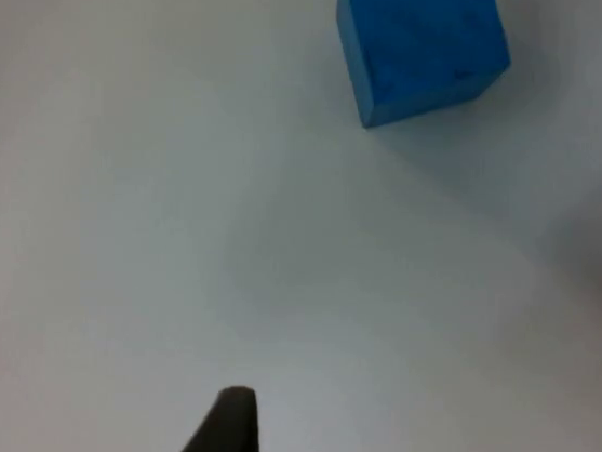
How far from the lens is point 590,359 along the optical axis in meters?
0.27

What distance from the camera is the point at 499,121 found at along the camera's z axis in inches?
11.01

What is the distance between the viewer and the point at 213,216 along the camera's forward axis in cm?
28.0

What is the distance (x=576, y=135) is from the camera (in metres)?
0.28

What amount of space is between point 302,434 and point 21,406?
4.74 inches

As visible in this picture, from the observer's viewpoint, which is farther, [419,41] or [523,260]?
[523,260]

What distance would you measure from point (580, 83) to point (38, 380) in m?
0.26

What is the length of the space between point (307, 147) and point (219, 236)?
5.3 cm

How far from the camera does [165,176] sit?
28.2 cm

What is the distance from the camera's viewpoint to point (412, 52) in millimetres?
233

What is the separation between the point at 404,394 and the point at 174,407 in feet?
0.32

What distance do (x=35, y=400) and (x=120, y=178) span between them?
0.333 ft

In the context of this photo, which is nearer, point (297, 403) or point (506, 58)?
point (506, 58)

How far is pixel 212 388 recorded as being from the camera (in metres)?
0.28

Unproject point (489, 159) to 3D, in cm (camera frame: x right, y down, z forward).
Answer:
(7.8, -2.8, 27.9)

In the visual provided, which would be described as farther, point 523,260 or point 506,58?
point 523,260

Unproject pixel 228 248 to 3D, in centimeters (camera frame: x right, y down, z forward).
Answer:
(-3.1, 0.9, 27.9)

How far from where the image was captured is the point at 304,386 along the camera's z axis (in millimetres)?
275

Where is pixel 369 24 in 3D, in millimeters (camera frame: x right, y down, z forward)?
(24, -70, 234)

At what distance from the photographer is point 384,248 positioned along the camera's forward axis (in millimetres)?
277

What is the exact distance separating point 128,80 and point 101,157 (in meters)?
0.04
